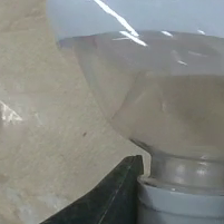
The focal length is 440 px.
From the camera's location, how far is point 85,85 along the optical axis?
0.688 feet

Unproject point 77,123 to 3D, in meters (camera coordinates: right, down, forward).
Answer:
(-0.015, 0.005, 0.211)

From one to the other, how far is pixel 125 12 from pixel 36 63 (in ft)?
0.391

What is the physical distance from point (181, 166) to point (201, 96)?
0.021m

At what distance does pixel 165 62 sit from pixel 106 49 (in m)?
0.015

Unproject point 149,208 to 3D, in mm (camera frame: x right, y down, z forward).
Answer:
(10, 26, 116)

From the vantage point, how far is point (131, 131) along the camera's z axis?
4.65 inches

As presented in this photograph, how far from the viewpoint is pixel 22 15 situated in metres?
0.216

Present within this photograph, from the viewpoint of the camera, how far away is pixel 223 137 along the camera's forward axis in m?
0.109

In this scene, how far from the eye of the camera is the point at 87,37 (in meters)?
0.109

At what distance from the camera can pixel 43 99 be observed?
215mm

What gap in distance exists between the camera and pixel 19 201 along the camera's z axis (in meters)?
0.220

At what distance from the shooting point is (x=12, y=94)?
21.9 cm

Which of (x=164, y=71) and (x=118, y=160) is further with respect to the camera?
(x=118, y=160)

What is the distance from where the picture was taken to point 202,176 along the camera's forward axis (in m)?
0.114

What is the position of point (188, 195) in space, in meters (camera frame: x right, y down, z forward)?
(0.020, 0.021, 0.111)

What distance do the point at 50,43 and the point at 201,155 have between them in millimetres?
120
